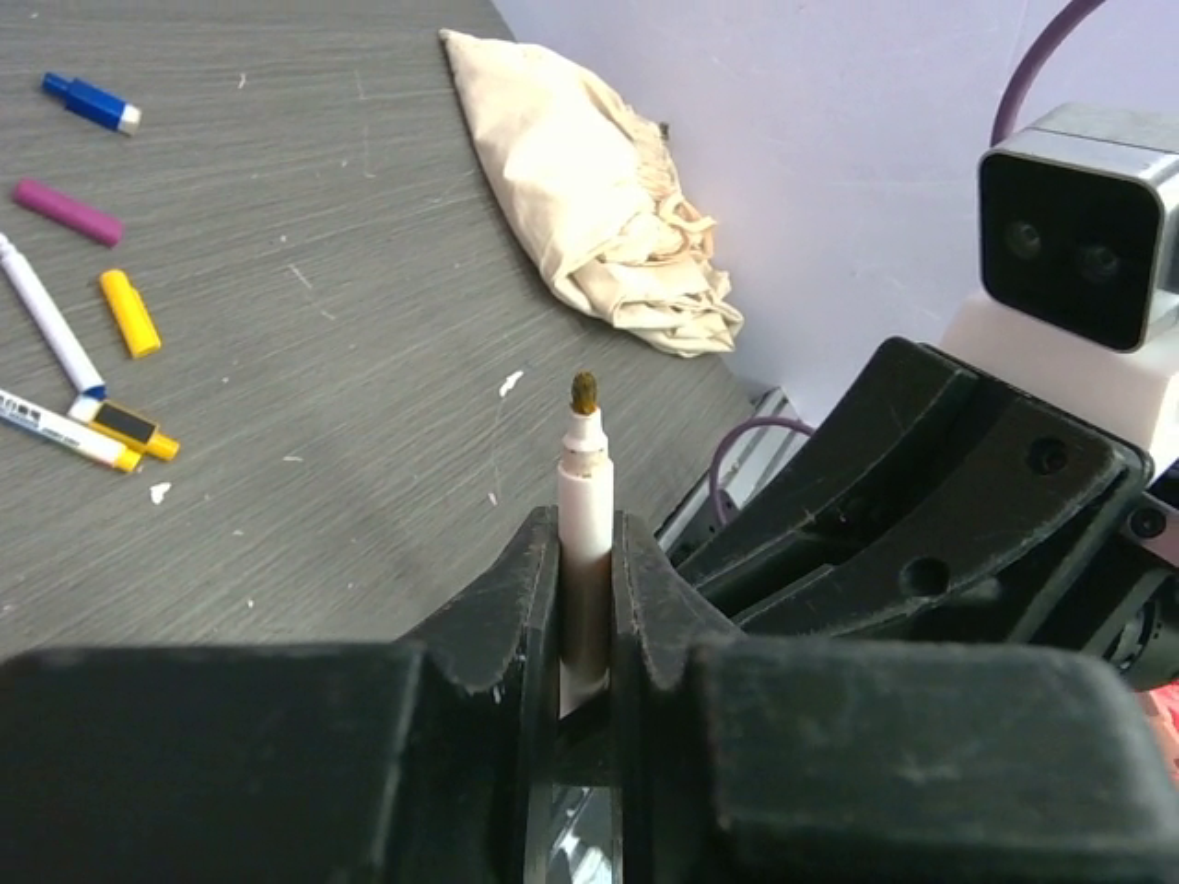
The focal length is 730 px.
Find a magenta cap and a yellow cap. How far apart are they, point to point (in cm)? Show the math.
Magenta cap: at (104, 229), depth ≈ 33.5 cm
Yellow cap: at (133, 317), depth ≈ 32.8 cm
Offset across the image ≈ 4.6 cm
Depth offset = 33.5 − 32.8 = 0.7 cm
Total distance = √(offset across the image² + depth offset²) = √(4.6² + 0.7²) = 4.7 cm
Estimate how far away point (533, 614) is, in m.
0.09
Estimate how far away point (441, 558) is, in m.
0.41
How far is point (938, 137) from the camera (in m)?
0.61
